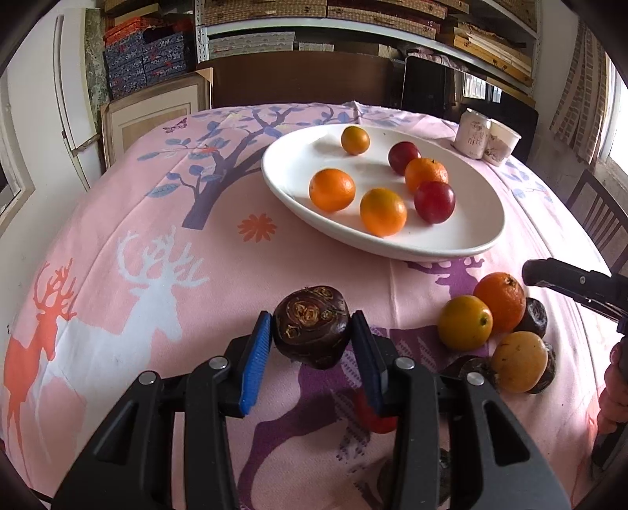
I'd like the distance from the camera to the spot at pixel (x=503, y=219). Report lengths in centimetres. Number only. 17.1
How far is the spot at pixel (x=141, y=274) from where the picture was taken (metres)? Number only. 0.158
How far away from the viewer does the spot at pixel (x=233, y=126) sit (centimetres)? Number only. 36.3
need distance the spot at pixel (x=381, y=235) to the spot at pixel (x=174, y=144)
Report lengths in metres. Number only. 0.370
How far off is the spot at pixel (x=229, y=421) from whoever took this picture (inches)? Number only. 4.0
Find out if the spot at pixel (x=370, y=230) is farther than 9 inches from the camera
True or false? False
